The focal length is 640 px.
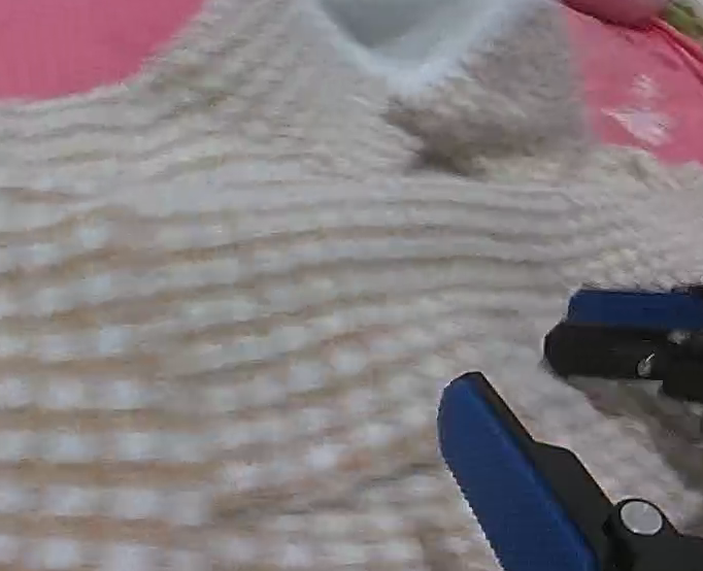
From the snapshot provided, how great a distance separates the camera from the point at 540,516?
9.1 centimetres

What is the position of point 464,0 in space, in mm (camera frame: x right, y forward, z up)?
(65, 301, 141)

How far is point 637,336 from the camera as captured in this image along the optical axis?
0.19m

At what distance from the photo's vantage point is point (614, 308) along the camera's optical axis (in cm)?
19.9

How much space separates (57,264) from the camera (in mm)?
161

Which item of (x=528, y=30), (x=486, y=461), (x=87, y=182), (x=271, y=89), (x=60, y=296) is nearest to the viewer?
(x=486, y=461)

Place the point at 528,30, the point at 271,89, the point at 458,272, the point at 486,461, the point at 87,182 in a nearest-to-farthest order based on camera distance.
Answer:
1. the point at 486,461
2. the point at 87,182
3. the point at 458,272
4. the point at 271,89
5. the point at 528,30

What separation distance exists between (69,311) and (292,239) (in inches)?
2.76

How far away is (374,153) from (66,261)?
147 millimetres

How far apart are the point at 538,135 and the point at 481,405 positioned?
0.23 meters

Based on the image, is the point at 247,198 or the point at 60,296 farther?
the point at 247,198

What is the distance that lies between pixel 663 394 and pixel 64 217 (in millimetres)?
198

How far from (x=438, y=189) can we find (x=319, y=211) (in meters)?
0.05

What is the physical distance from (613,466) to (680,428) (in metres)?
0.04

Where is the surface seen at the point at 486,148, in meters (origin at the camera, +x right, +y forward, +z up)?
(0.068, 0.302, 0.064)

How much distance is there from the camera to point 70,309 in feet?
0.51

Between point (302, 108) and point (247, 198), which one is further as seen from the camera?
point (302, 108)

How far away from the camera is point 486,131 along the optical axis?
0.979 feet

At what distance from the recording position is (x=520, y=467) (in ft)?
0.32

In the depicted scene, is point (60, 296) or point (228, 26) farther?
point (228, 26)

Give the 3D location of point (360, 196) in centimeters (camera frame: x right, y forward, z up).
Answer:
(0.3, 21.4, 3.0)

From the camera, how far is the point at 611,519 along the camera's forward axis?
0.08 m

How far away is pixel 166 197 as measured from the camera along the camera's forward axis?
187 millimetres
